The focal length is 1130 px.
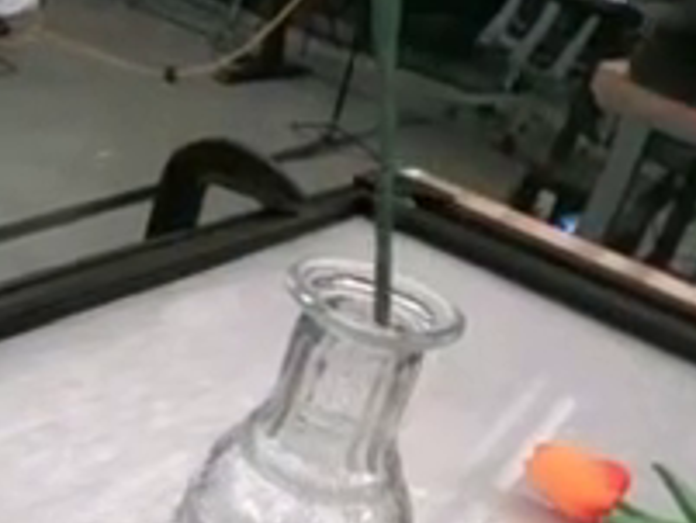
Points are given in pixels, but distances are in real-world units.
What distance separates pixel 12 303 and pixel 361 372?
26.3 cm

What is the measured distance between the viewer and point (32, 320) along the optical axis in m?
0.522

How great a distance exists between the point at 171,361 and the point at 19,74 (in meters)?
3.592

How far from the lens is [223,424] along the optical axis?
0.497 meters

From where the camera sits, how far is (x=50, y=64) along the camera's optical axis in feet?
13.424

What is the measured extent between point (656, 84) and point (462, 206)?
0.451 m

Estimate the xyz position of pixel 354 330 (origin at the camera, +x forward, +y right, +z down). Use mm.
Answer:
(302, 1, 19)

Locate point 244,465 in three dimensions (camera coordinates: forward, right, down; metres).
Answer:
(0.317, -0.030, 0.059)

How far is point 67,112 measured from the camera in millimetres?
3656

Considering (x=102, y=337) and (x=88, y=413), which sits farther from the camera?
(x=102, y=337)

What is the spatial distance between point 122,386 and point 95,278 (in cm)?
9.1

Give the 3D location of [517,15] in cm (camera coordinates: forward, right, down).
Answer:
(464.1, 63.5, -93.8)

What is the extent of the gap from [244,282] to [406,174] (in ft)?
0.884

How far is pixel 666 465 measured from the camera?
0.605 metres

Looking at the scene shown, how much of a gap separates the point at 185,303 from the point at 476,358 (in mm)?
172

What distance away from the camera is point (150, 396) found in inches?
19.68

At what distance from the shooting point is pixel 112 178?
324.0cm

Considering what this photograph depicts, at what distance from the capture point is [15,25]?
4.262 meters

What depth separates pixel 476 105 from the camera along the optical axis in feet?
15.811
